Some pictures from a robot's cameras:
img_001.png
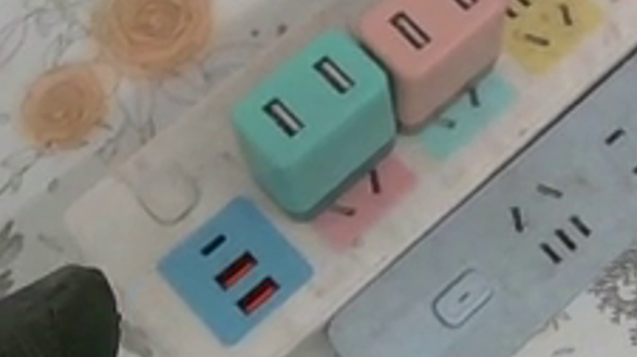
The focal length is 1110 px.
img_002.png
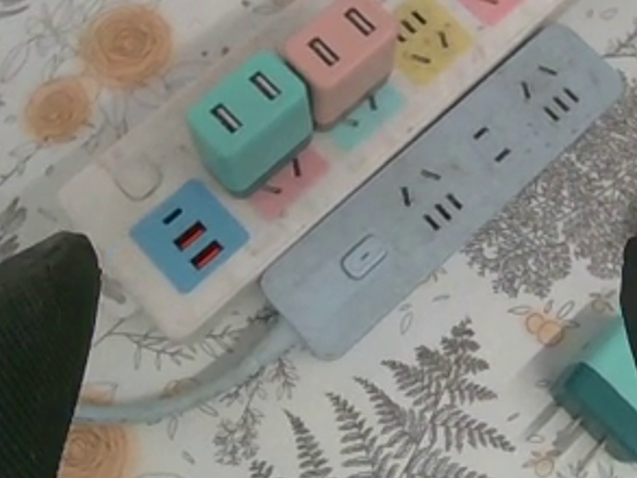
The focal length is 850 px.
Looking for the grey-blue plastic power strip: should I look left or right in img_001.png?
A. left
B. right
B. right
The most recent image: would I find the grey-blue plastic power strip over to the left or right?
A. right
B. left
A. right
